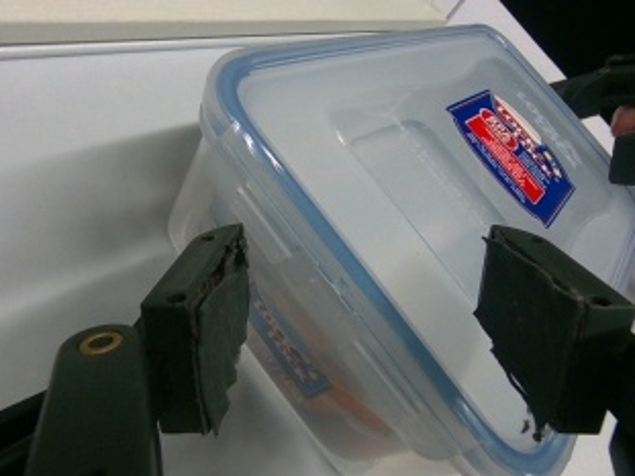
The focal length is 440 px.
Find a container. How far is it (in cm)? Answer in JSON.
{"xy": [362, 325], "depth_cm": 10.2}
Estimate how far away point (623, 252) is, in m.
0.178
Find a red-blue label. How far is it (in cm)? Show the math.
Pixel: (517, 158)
Edges: (468, 99), (561, 207)
Apparent span = sqrt((561 - 468)^2 + (207 - 99)^2) = 143 px
Actual span ≈ 5.7 cm
Depth = focal length * actual span / apparent span = 440 * 5.7 / 143 = 17.5 cm
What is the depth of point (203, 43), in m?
0.207
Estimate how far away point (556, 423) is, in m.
0.077
